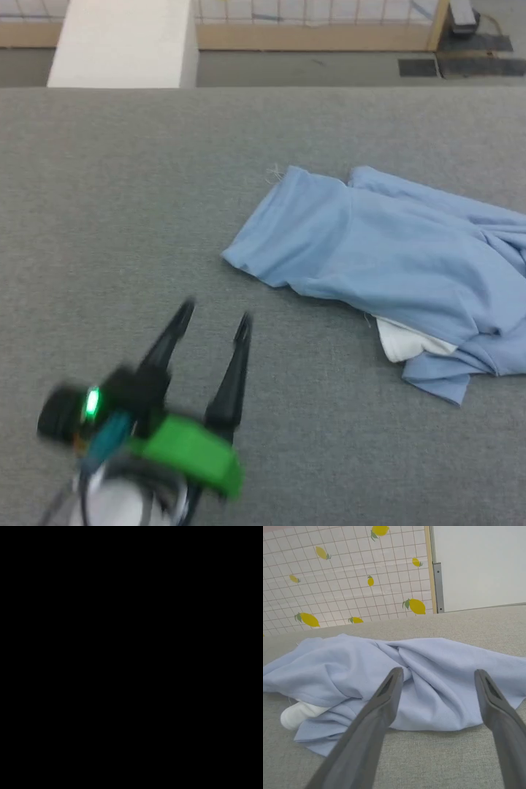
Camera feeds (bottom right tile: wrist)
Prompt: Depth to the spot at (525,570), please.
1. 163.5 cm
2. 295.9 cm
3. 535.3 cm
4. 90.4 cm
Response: 4. 90.4 cm

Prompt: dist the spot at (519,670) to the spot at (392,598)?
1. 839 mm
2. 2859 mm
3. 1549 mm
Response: 1. 839 mm

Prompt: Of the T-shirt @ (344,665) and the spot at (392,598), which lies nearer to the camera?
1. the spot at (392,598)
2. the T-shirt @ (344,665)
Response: 2. the T-shirt @ (344,665)

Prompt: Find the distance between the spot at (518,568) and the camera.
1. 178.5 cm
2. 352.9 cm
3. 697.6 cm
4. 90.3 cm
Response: 4. 90.3 cm

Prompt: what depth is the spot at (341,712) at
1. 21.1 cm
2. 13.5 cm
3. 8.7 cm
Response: 1. 21.1 cm

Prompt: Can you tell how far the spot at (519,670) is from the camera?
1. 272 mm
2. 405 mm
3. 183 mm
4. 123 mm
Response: 3. 183 mm

